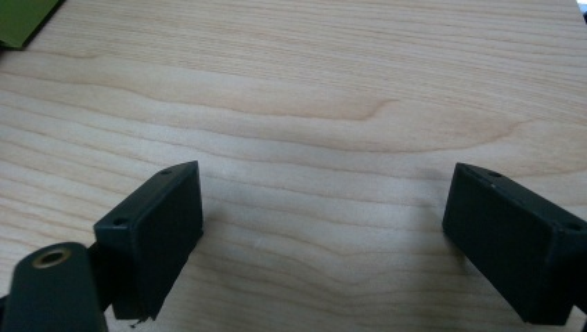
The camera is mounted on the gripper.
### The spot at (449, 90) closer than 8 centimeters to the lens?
no

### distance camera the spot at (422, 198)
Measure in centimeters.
10.5 centimeters

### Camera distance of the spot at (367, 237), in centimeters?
9.9 centimeters

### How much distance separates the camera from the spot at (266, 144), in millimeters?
116 millimeters

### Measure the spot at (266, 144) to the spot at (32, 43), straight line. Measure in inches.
5.0 inches

